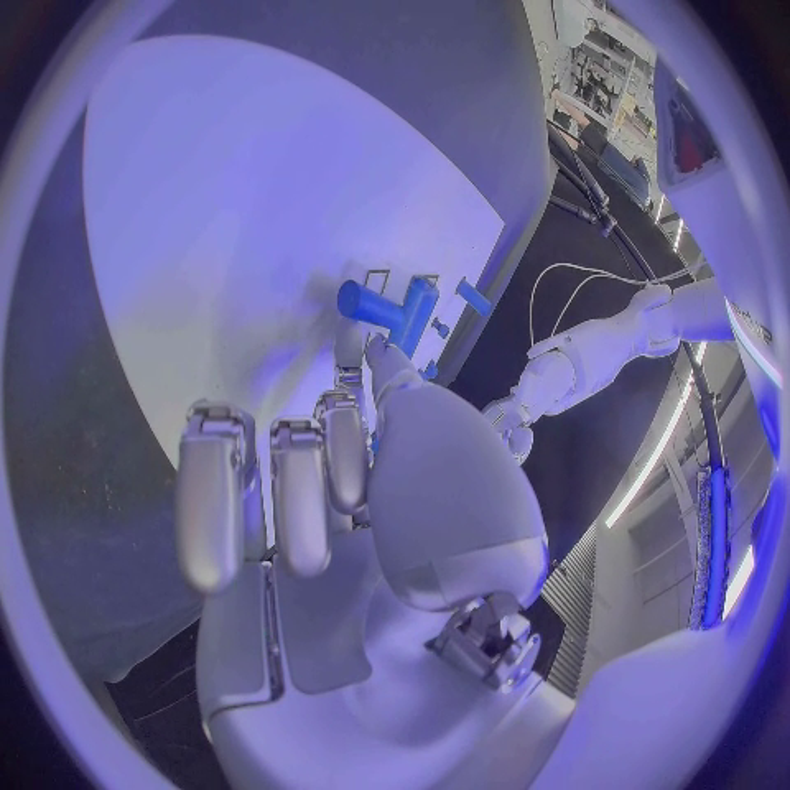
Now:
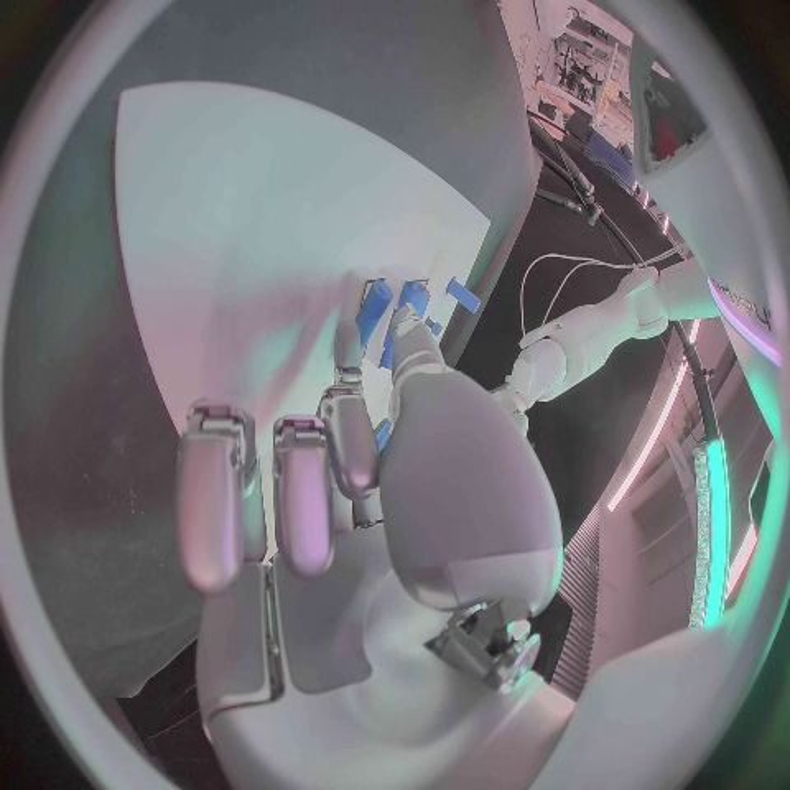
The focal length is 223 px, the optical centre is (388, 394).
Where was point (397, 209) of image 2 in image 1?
[407, 195]
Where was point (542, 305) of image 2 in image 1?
[552, 315]
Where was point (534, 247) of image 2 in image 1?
[545, 255]
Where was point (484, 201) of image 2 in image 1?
[499, 200]
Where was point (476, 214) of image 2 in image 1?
[491, 213]
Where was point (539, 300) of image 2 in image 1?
[548, 310]
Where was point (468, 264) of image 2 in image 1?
[480, 264]
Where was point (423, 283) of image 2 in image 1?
[433, 280]
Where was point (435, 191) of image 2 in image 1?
[449, 181]
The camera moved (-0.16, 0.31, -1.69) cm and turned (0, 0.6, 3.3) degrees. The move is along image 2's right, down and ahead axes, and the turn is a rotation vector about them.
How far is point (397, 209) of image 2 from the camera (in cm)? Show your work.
In image 1: (407, 195)
Lens distortion: too large to triangulate
Depth by eye ~ 13.0 cm
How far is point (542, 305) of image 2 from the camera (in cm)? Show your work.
In image 1: (552, 315)
Lens distortion: too large to triangulate
Depth by eye ~ 61.4 cm
